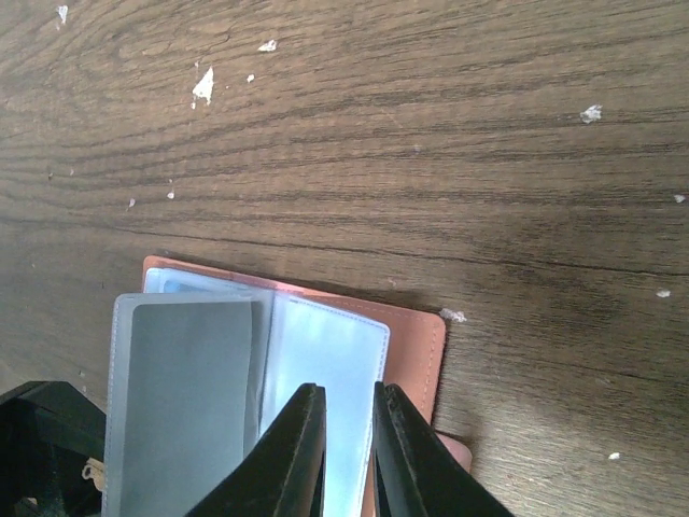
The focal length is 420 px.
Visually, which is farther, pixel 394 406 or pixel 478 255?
pixel 478 255

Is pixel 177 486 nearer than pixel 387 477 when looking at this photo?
No

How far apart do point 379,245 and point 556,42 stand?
0.09 m

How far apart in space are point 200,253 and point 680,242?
0.19 metres

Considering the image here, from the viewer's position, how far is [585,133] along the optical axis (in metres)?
0.13

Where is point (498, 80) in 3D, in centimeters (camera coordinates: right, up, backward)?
(5.4, 6.2, -14.4)

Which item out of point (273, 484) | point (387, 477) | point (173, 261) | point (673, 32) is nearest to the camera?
point (273, 484)

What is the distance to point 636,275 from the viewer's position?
0.12 m

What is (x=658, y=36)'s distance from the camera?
123mm

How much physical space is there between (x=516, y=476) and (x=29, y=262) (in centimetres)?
32.2

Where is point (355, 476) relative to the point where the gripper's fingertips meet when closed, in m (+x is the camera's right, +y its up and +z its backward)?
(0.003, -0.043, -0.052)

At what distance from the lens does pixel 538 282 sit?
13.5cm

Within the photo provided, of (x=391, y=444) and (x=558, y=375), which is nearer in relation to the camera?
(x=391, y=444)

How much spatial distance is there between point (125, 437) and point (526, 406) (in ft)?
0.43

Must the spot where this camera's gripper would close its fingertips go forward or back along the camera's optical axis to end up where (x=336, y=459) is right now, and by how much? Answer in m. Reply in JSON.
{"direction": "forward", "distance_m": 0.056}

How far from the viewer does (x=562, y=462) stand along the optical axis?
129mm

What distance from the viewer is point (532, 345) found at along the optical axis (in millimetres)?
135

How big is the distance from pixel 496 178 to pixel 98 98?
0.814ft

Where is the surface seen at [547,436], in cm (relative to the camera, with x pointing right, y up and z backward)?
(6.4, -5.6, -13.1)

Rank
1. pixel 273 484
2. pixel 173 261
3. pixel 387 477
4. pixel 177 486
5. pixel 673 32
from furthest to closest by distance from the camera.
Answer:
pixel 173 261, pixel 177 486, pixel 673 32, pixel 387 477, pixel 273 484

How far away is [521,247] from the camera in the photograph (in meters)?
0.14

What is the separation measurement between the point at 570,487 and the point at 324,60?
0.18 metres

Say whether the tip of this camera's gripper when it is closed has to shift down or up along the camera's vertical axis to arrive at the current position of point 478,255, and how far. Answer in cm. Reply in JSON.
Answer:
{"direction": "up", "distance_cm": 3.5}

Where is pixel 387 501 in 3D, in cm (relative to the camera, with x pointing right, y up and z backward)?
(0.8, -4.6, -7.9)

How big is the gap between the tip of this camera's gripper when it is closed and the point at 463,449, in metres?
0.07

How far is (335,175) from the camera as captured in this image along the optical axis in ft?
0.57

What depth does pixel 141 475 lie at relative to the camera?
14.0cm
